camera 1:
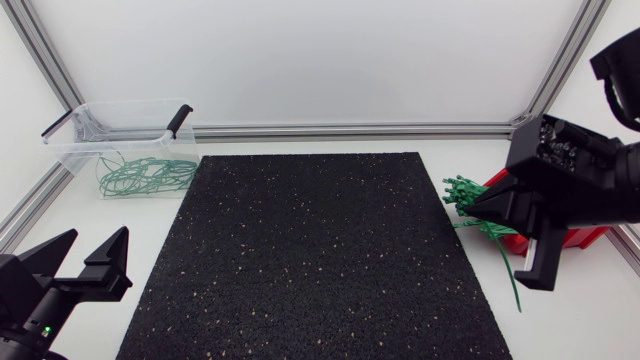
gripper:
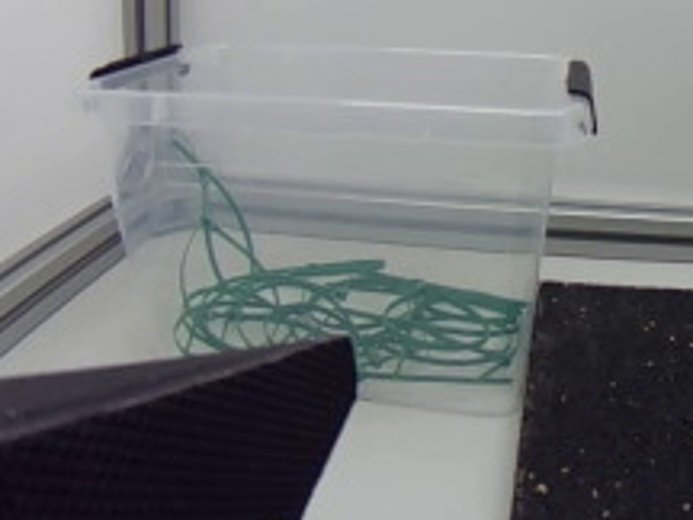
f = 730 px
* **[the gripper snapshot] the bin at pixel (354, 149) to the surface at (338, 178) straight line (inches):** 0.7
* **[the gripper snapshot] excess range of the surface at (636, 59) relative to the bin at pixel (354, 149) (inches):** 8.5
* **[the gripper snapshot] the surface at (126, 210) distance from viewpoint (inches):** 15.7
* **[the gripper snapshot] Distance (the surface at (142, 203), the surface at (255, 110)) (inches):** 3.8
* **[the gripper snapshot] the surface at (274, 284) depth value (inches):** 15.3
